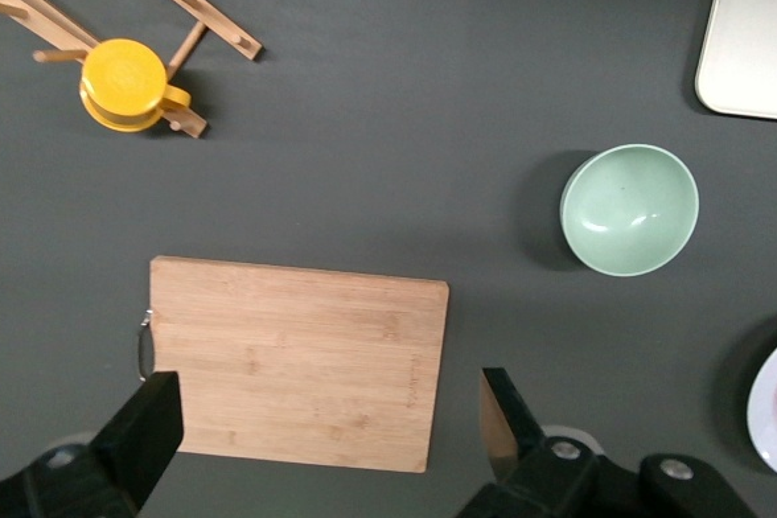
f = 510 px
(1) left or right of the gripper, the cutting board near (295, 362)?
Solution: left
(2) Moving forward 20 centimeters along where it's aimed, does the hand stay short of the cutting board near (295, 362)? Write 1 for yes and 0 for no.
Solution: 1
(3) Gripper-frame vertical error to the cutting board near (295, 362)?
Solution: down: 14.8 centimeters
